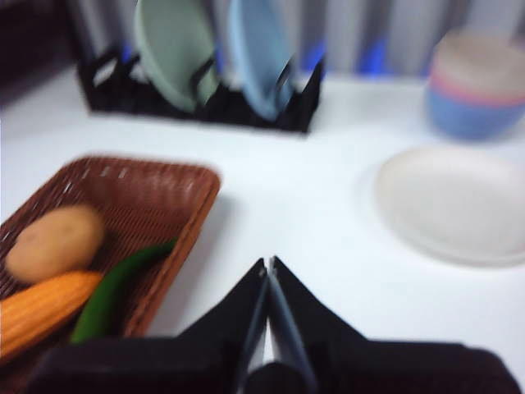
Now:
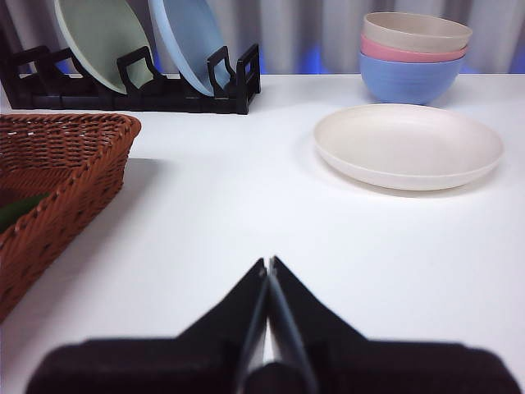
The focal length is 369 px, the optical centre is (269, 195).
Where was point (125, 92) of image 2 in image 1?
[193, 108]
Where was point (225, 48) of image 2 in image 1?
[291, 60]
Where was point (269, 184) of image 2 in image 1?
[333, 234]
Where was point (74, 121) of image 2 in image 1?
[161, 170]
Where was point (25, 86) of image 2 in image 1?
[100, 94]
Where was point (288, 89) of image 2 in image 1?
[349, 99]
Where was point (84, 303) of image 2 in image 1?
hidden
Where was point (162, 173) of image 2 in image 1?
[234, 214]
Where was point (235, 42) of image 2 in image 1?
[296, 42]
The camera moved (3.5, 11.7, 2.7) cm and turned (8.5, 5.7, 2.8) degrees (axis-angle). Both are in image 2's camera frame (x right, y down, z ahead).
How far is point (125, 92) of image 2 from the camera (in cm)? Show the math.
Same point in image 1: (193, 108)
Lens distortion: small
Without the rotation = (193, 108) rotated by (-8.5, -5.7, -2.8) degrees = (153, 167)
Disparity in y = 167 - 92 = 75 px
Pixels from centre = 167 - 195 = -28 px
Depth = (focal length · move down - pixels from centre · move ahead) / disparity = (369 · 11.7 - (-28) · 2.7) / 75 = (4317.3 - (-75.6)) / 75 = 4392.9 / 75 = 58.6 cm
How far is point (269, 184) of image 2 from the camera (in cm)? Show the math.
Same point in image 1: (333, 234)
Lens distortion: small
Without the rotation = (333, 234) rotated by (-8.5, -5.7, -2.8) degrees = (300, 287)
Disparity in y = 287 - 184 = 103 px
Pixels from centre = 287 - 195 = 92 px
Depth = (focal length · move down - pixels from centre · move ahead) / disparity = (369 · 11.7 - 92 · 2.7) / 103 = (4317.3 - 248.4) / 103 = 4068.9 / 103 = 39.5 cm
